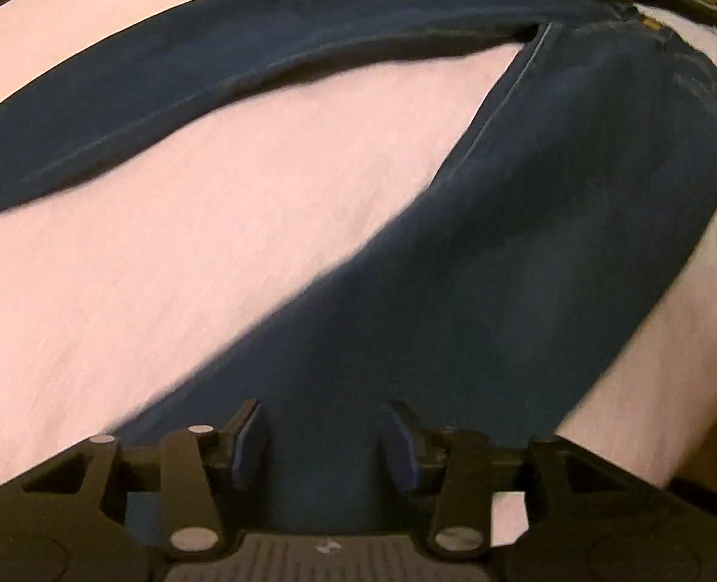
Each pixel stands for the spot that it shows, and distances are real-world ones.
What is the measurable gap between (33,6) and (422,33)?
471mm

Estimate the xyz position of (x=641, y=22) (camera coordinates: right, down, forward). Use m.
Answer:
(0.353, -0.339, 0.402)

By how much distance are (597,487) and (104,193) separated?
296 millimetres

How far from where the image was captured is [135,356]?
0.702 ft

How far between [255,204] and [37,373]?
16.3 cm

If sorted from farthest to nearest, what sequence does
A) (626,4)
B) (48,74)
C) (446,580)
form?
1. (626,4)
2. (48,74)
3. (446,580)

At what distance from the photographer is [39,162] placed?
0.261 meters

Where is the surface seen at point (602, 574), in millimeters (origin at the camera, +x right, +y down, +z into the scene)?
(36, 40, 48)

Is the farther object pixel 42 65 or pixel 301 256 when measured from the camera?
pixel 42 65

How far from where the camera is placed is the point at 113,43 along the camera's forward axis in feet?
1.021

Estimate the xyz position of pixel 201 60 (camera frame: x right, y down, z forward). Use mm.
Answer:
(-120, -182, 304)

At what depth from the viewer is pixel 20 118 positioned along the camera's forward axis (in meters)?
0.277

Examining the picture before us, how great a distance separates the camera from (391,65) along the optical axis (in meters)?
0.311

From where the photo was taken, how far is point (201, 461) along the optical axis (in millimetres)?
85

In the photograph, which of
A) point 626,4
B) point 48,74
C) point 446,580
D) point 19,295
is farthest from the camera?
point 626,4

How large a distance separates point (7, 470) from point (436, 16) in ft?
1.461

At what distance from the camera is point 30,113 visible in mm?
280

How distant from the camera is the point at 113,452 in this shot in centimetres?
8.1

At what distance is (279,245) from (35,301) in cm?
15.6

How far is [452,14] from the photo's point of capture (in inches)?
12.84

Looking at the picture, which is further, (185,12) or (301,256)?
(185,12)

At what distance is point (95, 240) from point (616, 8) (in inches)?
23.33

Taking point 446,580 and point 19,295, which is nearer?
point 446,580
